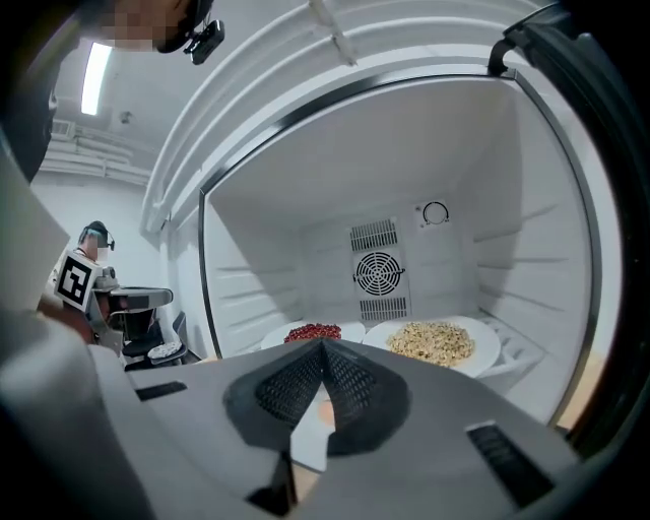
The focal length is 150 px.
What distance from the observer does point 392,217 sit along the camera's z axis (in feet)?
0.873

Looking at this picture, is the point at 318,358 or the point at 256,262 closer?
the point at 318,358

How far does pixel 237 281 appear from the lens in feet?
0.694

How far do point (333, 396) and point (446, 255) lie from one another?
26.7 centimetres

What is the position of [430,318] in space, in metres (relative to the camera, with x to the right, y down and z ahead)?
(0.191, 0.100, 0.238)

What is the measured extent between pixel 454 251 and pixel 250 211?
354 millimetres

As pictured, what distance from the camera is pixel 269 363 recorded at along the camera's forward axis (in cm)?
6.8

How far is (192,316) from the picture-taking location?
1.431m

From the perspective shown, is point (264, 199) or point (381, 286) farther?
point (381, 286)

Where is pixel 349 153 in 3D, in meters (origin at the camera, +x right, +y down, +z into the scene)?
(0.027, -0.118, 0.144)

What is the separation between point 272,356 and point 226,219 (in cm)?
21.2

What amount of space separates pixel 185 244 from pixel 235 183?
2.010 meters

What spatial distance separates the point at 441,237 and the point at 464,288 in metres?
0.099

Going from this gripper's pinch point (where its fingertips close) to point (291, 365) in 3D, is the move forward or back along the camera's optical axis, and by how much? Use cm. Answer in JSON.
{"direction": "back", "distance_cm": 3.4}

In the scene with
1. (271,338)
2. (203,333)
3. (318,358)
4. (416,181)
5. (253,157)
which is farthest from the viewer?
(203,333)

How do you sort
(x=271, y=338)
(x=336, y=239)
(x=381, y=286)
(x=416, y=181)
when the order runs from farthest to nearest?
(x=336, y=239)
(x=381, y=286)
(x=271, y=338)
(x=416, y=181)

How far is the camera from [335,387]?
0.282ft

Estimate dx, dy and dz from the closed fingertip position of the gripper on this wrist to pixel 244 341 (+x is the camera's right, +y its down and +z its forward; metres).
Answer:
(-0.114, 0.065, 0.095)

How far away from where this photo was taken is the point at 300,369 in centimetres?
7.8

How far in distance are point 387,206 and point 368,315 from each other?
21.4 cm

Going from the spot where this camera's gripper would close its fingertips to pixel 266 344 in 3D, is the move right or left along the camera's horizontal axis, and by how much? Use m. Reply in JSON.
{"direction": "left", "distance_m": 0.085}

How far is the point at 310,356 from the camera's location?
0.289ft

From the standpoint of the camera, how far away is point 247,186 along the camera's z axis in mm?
176

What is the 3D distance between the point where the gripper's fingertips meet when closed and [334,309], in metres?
0.222

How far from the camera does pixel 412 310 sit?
253 millimetres

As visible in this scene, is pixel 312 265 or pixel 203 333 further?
pixel 203 333

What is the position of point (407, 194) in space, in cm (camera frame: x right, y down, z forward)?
(14.6, -12.1, 23.8)
